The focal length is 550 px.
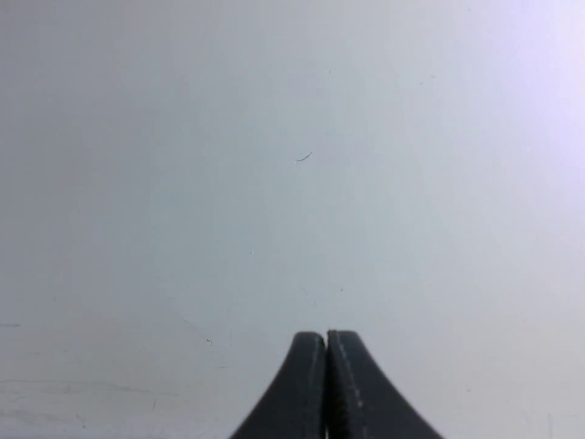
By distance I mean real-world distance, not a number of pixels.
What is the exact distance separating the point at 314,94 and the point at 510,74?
0.844ft

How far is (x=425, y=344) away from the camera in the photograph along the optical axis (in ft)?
2.542

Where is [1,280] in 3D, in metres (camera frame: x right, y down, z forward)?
(-0.467, 0.099, 0.905)

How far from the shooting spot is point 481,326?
29.68 inches

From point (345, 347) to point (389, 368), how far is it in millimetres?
725

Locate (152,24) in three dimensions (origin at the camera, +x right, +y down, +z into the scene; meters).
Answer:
(-0.198, -0.276, 0.795)

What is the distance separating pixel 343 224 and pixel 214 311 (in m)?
0.241

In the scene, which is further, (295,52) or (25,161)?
(25,161)

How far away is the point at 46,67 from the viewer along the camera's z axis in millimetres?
832

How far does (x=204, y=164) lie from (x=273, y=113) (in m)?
0.126

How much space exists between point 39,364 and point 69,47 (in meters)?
0.506

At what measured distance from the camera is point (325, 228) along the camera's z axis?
78.6 centimetres

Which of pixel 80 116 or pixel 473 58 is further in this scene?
pixel 80 116

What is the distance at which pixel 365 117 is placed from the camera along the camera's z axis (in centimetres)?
75.5

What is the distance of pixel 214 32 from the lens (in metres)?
0.781

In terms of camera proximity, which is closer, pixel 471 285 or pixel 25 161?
pixel 471 285

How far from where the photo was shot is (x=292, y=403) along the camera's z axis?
0.085m

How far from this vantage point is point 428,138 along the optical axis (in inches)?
29.21

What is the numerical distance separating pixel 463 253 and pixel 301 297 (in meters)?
0.238

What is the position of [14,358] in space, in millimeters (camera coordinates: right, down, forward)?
(-457, 229, 926)

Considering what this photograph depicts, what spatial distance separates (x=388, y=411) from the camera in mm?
82
